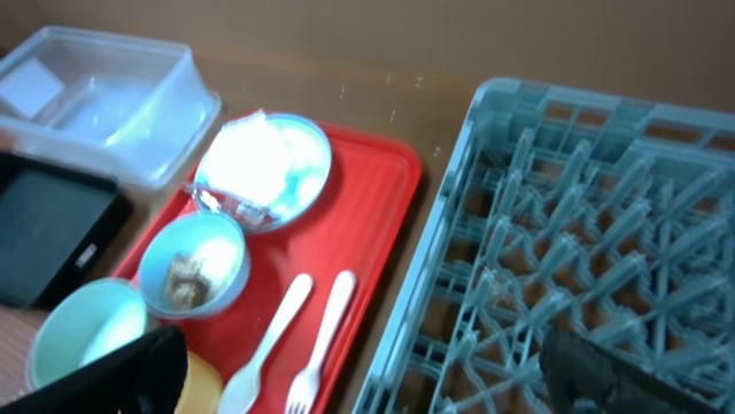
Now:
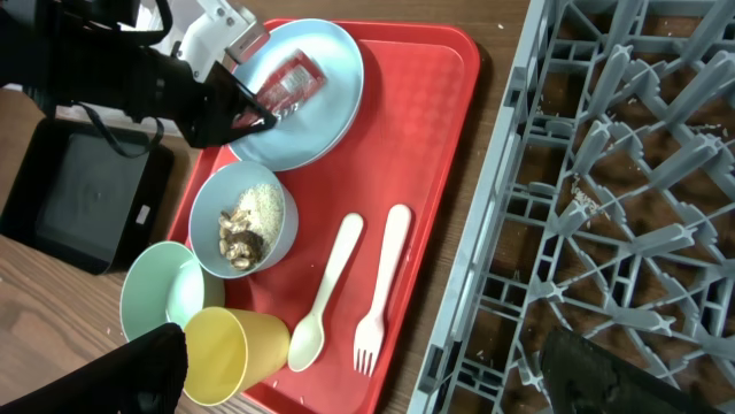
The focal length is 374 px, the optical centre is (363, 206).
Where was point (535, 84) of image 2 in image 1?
[461, 191]
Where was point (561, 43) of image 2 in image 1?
[479, 166]
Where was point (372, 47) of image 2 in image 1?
[339, 145]
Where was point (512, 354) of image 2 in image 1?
[432, 409]
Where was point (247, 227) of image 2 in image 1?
[198, 271]
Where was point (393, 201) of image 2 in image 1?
[341, 267]
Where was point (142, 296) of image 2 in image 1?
[64, 336]
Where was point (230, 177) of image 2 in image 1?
[192, 226]
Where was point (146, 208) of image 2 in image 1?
[93, 248]
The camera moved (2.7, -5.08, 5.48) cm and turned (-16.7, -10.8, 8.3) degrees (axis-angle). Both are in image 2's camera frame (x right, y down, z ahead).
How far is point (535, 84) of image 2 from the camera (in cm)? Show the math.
In image 1: (461, 191)
Lens distortion: small
Corrected for the turn = (461, 191) rotated by (16.7, 10.8, -8.3) degrees = (539, 50)
Disparity in y = 50 − 84 = -34 px
Pixels from centre = 50 − 206 = -156 px
Depth = (focal length × move down − pixels from centre × move ahead) ÷ disparity = (374 × (-5.08) − (-156) × 5.48) ÷ (-34) = (-1899.92 − (-854.88)) ÷ (-34) = -1045.04 ÷ (-34) = 30.7 cm
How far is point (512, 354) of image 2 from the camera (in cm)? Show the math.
In image 1: (432, 409)
Lens distortion: small
Corrected for the turn = (432, 409) rotated by (16.7, 10.8, -8.3) degrees = (518, 276)
Disparity in y = 276 − 354 = -78 px
Pixels from centre = 276 − 206 = 70 px
Depth = (focal length × move down − pixels from centre × move ahead) ÷ disparity = (374 × (-5.08) − 70 × 5.48) ÷ (-78) = (-1899.92 − 383.6) ÷ (-78) = -2283.52 ÷ (-78) = 29.3 cm
